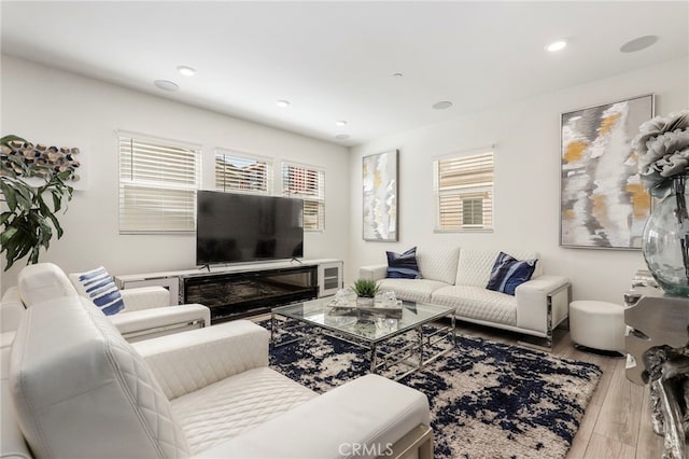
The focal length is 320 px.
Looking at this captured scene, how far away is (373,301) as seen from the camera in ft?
9.05

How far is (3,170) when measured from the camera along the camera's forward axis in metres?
2.68

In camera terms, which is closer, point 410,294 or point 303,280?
point 410,294

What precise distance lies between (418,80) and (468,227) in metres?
2.04

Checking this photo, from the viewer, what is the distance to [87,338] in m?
0.60

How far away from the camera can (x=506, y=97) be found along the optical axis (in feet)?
12.1

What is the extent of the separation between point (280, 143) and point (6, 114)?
2864mm

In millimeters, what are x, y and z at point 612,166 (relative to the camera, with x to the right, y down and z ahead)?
(2634, -620, 3123)

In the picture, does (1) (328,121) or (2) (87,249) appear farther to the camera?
(1) (328,121)

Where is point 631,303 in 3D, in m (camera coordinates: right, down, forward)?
(0.89, 0.23, 0.98)

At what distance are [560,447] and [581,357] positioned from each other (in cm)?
149

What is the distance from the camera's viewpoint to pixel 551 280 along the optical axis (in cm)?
313

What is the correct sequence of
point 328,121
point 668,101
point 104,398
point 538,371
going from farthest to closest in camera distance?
point 328,121
point 668,101
point 538,371
point 104,398

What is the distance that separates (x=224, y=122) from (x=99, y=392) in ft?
13.8

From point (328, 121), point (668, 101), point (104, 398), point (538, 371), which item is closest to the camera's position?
point (104, 398)

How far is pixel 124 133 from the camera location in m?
3.45

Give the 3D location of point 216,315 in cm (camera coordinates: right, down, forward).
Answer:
(-149, 100, 371)

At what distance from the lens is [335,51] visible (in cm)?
272

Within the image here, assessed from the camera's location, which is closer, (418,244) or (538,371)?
(538,371)

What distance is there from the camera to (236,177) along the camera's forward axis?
4.35m

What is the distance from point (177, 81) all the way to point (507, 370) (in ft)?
13.2

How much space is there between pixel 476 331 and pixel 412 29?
293cm

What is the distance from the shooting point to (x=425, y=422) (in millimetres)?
922
